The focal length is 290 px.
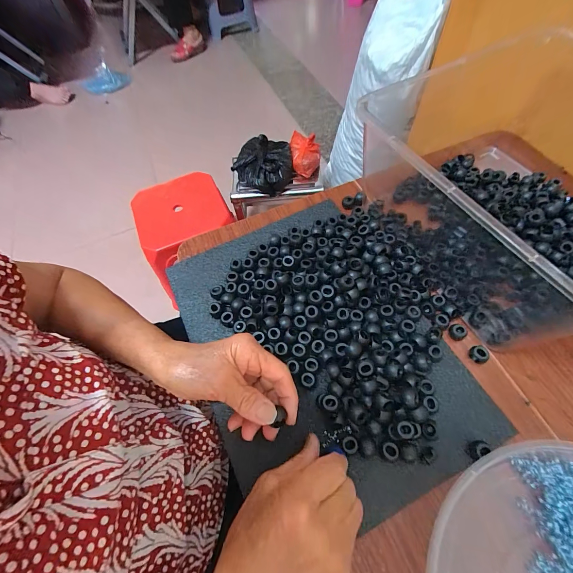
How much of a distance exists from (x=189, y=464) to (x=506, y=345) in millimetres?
361

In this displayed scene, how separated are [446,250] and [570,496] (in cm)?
24.9

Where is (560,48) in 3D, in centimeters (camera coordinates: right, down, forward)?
(34.0, -29.5, 35.9)

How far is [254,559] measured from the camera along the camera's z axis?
7.66 inches

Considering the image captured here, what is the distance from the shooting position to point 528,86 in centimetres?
41.2

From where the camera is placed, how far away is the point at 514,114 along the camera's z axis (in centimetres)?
45.3

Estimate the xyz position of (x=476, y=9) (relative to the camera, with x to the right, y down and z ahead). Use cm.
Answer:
(33.0, -48.1, 50.4)

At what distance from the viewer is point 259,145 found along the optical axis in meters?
0.912

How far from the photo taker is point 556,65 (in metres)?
0.379

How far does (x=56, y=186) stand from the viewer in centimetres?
185.7

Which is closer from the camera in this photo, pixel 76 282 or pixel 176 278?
pixel 76 282

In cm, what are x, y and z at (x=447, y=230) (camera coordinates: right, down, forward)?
(21.0, -7.3, 37.8)

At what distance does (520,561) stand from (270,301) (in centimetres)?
30.6

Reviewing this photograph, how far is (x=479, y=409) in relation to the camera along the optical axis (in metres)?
0.281

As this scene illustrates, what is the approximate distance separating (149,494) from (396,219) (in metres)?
0.406

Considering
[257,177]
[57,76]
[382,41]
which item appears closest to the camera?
[382,41]

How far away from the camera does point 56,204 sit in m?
1.785

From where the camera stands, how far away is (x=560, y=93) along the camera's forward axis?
404mm

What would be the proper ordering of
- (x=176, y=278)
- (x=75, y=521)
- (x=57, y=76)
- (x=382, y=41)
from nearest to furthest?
(x=75, y=521)
(x=176, y=278)
(x=382, y=41)
(x=57, y=76)

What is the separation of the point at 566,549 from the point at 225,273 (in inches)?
15.52

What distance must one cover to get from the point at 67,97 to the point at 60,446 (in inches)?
86.46

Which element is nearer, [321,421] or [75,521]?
[75,521]

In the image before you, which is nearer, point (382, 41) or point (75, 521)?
point (75, 521)
